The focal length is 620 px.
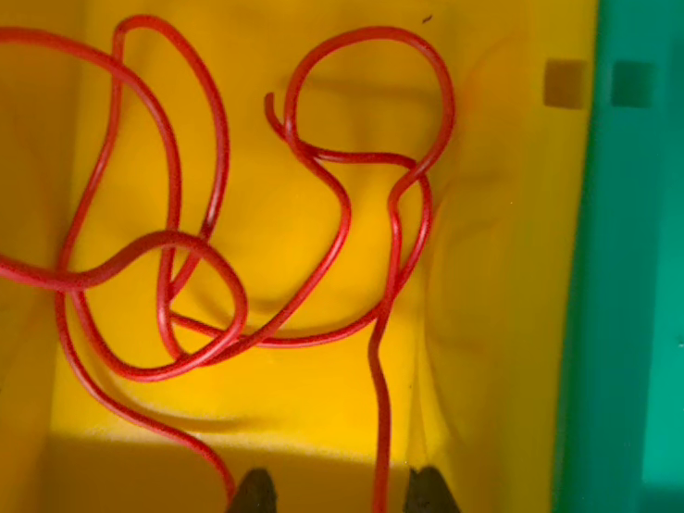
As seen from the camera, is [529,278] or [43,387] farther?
[43,387]

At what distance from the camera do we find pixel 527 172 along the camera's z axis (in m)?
0.10

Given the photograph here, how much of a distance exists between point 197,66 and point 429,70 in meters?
0.06

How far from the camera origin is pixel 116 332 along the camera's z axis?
0.17 meters

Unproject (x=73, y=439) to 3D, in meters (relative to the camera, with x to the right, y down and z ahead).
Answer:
(-0.072, 0.044, 0.178)

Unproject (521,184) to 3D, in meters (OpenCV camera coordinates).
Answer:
(0.028, -0.011, 0.095)

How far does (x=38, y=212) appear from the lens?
0.498 feet

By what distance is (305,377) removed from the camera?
17.8cm

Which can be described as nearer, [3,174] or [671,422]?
[3,174]

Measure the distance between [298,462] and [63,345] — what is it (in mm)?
70

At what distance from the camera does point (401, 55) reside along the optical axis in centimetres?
16.3

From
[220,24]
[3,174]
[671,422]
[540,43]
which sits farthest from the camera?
[671,422]

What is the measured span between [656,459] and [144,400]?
0.14 meters

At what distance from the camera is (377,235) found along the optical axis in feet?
0.56

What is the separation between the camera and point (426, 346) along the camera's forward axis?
0.16 metres

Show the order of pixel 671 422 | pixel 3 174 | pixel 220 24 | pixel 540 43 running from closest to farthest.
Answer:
1. pixel 540 43
2. pixel 3 174
3. pixel 220 24
4. pixel 671 422

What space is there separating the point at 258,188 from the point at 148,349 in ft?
0.17

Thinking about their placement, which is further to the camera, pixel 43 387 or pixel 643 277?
pixel 43 387

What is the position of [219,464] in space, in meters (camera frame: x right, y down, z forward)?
(-0.033, 0.051, 0.181)

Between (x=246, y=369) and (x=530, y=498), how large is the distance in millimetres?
92

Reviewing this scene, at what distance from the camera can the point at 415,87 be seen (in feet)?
0.54

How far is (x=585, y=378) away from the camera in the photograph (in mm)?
99

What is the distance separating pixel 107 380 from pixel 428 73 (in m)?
0.12
